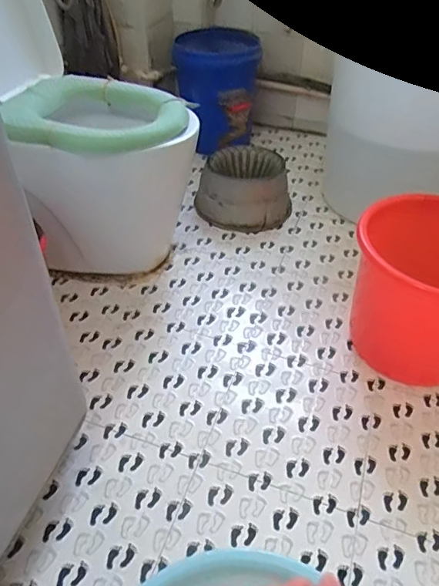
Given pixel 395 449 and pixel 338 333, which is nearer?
pixel 395 449

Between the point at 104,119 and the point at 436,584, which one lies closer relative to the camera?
the point at 436,584

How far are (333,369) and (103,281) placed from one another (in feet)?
2.116

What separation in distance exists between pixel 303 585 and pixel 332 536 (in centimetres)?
53.6

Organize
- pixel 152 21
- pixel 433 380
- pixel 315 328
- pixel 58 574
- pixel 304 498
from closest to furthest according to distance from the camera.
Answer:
pixel 58 574, pixel 304 498, pixel 433 380, pixel 315 328, pixel 152 21

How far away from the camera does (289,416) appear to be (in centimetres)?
97.7

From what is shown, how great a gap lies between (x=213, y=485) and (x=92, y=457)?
0.793ft

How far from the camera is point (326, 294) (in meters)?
1.255

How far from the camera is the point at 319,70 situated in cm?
177.1

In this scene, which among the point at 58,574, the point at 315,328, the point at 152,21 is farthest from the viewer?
the point at 152,21

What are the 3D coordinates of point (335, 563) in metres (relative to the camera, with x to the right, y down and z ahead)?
(0.192, 0.447, 0.780)

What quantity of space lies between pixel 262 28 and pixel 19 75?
1.053m

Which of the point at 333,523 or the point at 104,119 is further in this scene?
the point at 104,119

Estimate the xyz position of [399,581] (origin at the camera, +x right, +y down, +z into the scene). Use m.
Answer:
(0.292, 0.468, 0.763)

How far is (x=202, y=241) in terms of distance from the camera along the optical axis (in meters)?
1.427

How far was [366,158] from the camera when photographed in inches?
57.80

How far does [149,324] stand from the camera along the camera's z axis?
1.171 m

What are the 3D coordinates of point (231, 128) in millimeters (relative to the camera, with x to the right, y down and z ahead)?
(43, -596, 1704)

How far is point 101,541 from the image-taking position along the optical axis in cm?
80.1

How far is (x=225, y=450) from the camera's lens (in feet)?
3.043

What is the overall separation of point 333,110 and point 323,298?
60.5 cm

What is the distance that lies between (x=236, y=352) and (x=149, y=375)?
20.8 cm

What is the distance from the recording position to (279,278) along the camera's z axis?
1.301m
